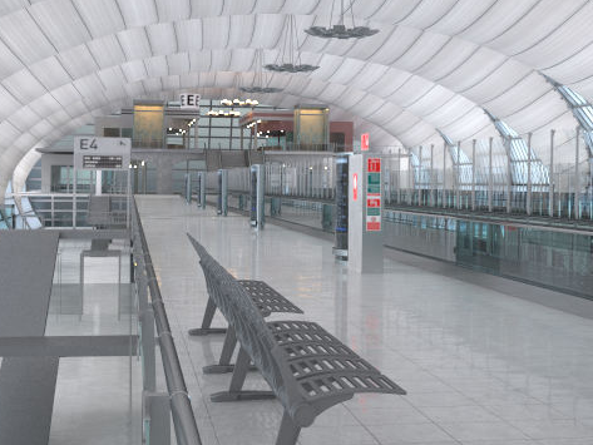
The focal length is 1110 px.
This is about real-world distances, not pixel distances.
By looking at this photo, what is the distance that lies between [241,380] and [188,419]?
484cm

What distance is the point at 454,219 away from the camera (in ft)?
53.9

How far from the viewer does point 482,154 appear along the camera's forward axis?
65.5 ft

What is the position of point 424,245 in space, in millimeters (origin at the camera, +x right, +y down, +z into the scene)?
(2092, 365, 18126)

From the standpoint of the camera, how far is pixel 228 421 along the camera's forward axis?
638 centimetres

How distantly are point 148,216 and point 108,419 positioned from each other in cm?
1502

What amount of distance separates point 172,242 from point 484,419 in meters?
19.0

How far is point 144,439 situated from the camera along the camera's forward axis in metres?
1.40

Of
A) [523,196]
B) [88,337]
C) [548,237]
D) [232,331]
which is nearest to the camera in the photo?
[232,331]

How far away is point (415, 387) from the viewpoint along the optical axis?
24.4ft

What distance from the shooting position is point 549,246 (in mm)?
12668

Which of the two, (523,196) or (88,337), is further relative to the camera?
(88,337)

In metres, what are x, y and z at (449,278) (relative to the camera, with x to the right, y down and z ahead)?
(2.21, 0.81, 16.02)

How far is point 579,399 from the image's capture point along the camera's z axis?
707 centimetres

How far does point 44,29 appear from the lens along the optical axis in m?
61.7

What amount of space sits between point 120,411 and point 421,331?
869 inches

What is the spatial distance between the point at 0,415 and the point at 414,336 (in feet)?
63.4

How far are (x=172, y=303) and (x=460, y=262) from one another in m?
5.25

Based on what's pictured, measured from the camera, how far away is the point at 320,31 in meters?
57.3

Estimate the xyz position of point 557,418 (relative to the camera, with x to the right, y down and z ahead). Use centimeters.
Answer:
(152, 114, 650)

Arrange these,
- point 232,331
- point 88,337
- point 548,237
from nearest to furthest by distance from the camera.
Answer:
point 232,331 < point 548,237 < point 88,337
